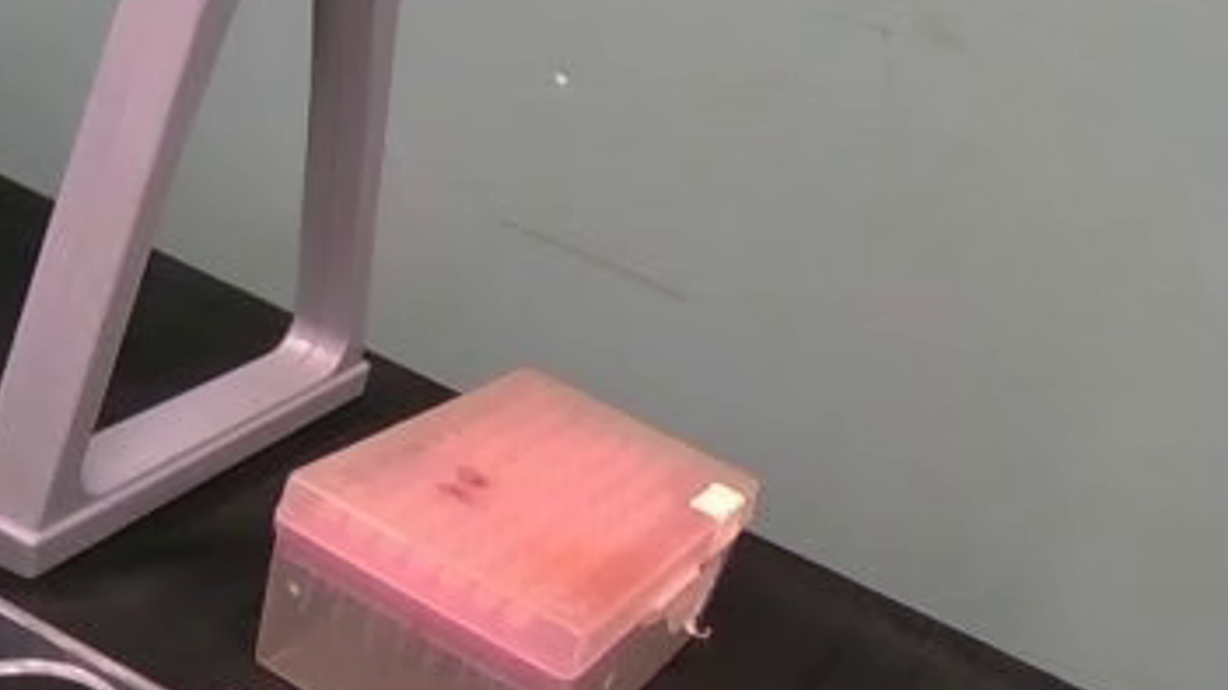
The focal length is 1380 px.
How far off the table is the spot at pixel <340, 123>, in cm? 10.3 centimetres
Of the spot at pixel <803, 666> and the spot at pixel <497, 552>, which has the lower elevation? the spot at pixel <803, 666>
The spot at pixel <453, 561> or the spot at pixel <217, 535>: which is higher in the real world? the spot at pixel <453, 561>
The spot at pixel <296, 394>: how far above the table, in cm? 1.6 centimetres
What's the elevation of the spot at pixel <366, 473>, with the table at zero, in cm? 5.5 centimetres
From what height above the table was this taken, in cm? 22.5 centimetres
